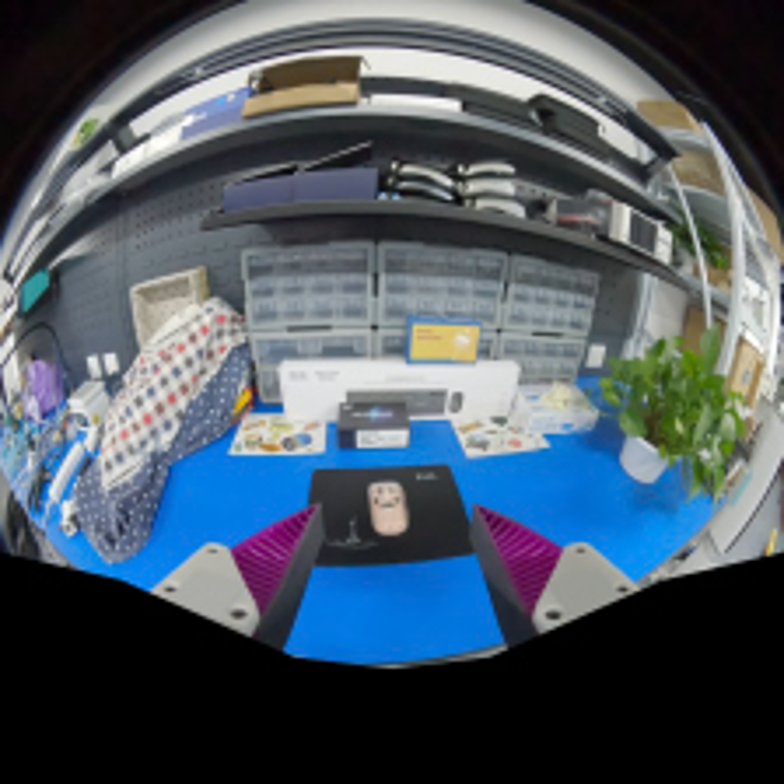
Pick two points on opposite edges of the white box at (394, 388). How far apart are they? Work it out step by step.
True size ≈ 54.1 cm
Endpoints: (281, 388), (516, 388)
Size in the image = 516 − 281 = 235 px
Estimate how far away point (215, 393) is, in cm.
59.3
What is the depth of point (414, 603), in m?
0.34
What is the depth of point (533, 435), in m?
0.67
